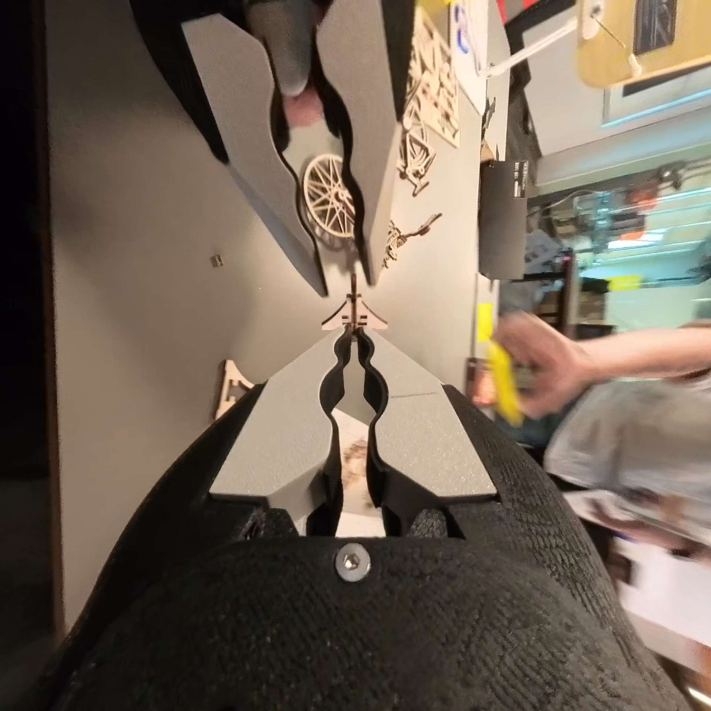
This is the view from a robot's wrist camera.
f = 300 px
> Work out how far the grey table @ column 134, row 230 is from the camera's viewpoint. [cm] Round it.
around 16 cm
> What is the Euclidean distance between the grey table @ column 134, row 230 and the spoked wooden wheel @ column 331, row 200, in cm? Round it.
around 15 cm
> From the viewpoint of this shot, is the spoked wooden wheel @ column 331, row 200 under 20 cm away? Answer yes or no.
no
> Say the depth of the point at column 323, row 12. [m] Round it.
around 0.12 m
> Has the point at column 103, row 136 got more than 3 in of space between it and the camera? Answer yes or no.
yes
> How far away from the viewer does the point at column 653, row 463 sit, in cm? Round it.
around 69 cm
